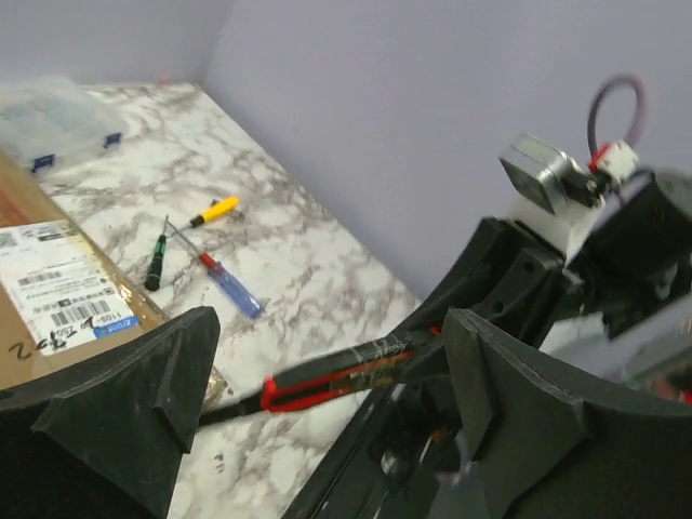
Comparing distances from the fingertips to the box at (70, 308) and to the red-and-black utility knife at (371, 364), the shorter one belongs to the red-and-black utility knife.
